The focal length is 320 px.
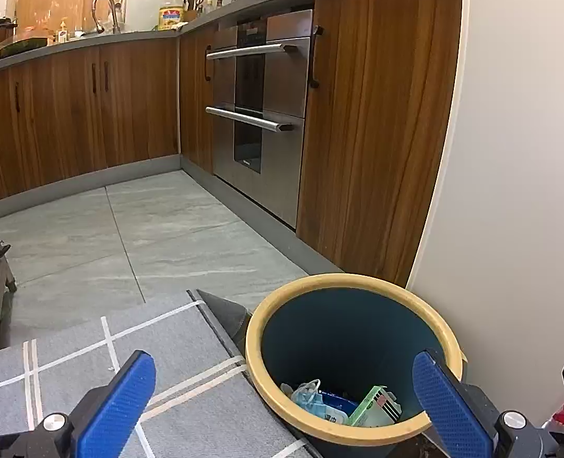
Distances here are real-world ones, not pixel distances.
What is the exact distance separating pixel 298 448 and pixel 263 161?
83.0cm

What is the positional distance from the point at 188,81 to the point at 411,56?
3.869ft

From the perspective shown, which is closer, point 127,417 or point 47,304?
point 127,417

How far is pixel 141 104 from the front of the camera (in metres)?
1.44

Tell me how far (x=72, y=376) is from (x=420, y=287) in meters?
0.49

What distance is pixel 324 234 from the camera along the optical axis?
2.611ft

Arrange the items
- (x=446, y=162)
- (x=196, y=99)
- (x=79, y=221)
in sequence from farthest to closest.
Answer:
(x=196, y=99)
(x=79, y=221)
(x=446, y=162)

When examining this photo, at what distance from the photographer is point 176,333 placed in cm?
38.0

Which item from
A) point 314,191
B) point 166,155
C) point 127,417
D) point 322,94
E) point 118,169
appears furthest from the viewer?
point 166,155

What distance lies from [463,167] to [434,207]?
72 millimetres

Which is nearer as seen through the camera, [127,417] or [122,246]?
[127,417]

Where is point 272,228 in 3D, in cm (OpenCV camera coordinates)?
(-3.0, -0.1, 101.8)

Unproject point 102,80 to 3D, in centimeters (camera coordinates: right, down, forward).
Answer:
(-85.9, -74.9, 126.3)

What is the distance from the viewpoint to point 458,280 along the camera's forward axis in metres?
0.39

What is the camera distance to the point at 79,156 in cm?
135.2

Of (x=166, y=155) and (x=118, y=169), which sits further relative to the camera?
(x=166, y=155)

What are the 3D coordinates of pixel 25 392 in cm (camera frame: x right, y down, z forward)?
(-31.6, 18.6, 25.9)

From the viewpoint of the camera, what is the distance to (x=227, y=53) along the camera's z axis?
91.8 centimetres

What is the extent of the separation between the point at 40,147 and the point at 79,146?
8.25 inches

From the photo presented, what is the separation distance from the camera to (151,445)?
9.48 inches

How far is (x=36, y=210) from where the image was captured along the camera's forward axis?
48.88 inches

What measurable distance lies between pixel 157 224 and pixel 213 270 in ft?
1.27

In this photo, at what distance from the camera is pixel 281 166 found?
88.9 centimetres
